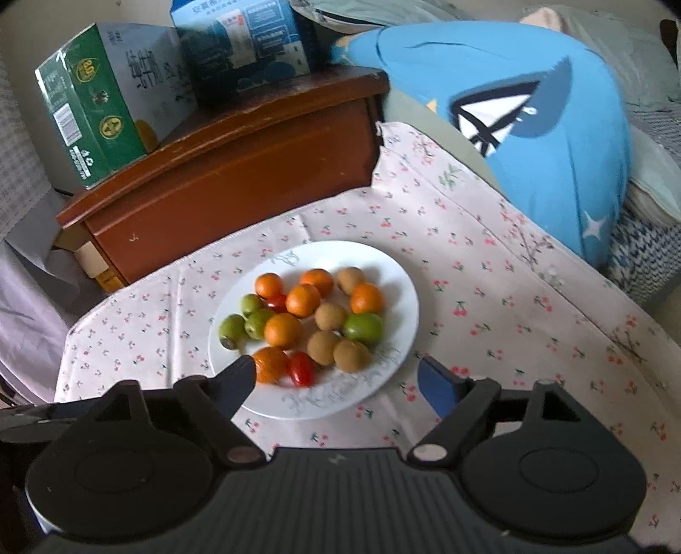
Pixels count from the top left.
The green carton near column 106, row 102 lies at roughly 9.8 inches from the camera.
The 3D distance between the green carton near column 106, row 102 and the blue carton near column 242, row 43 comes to 11.8 inches.
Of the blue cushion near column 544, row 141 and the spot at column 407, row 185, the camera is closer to the blue cushion near column 544, row 141.
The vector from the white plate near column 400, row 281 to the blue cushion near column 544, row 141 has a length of 7.1 inches.
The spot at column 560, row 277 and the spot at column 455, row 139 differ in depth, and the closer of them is the spot at column 560, row 277.
